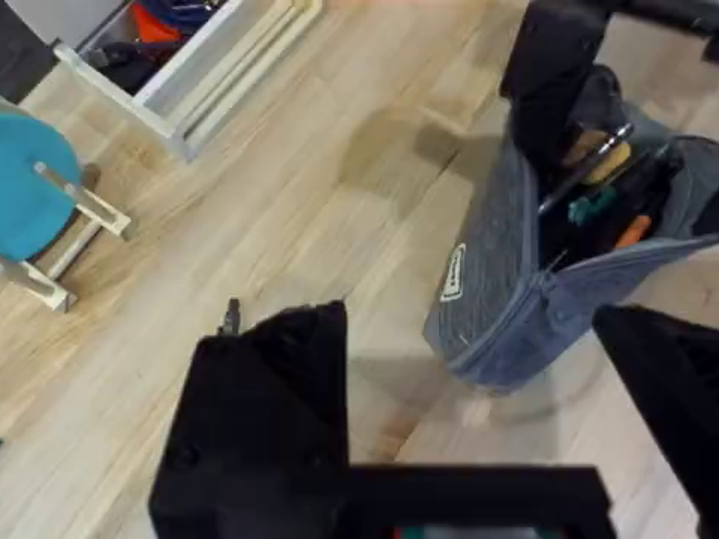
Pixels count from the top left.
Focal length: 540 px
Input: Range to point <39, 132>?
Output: 13.6 in
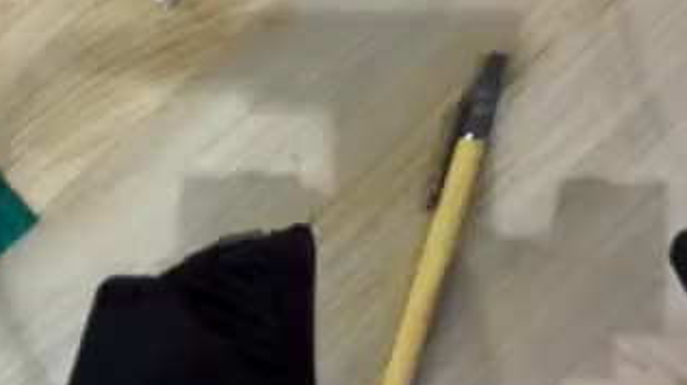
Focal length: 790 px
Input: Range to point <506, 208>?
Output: 11.9 in
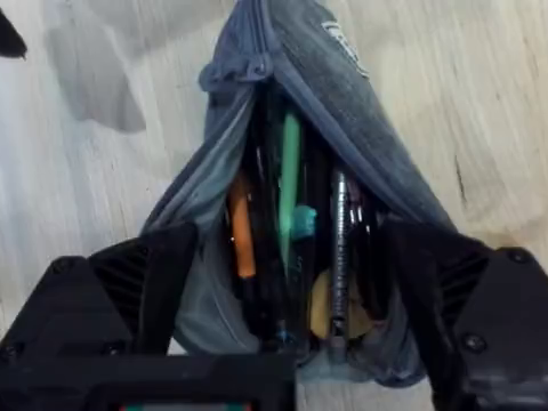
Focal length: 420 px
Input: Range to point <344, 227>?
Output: 9.0 in
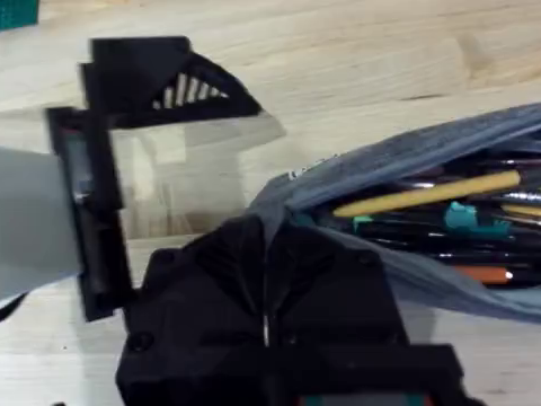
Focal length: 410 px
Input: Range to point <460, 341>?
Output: 11.2 in
